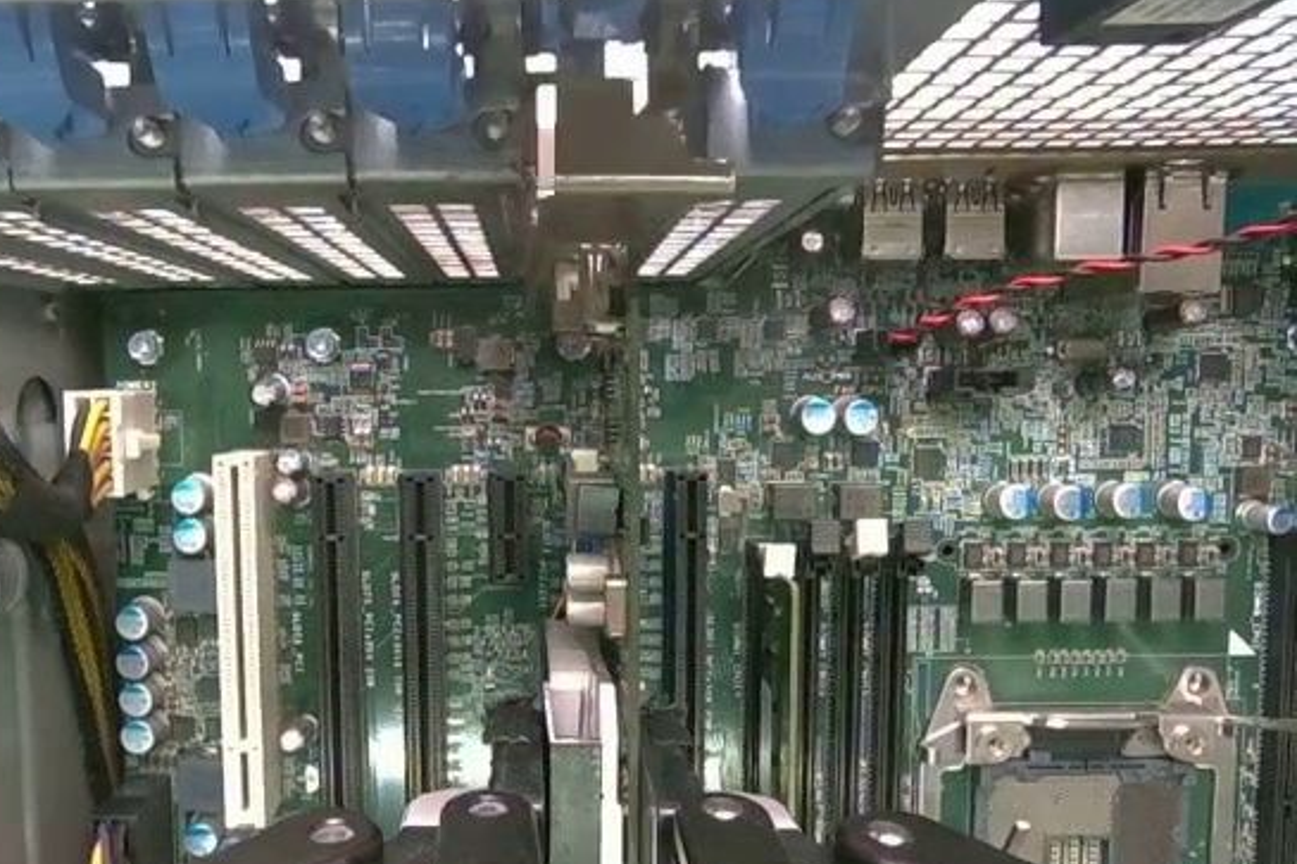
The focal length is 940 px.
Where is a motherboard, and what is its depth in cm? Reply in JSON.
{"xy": [945, 512], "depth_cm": 22.1}
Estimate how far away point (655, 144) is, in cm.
11.0
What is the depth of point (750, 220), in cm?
13.8
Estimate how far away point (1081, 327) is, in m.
0.22
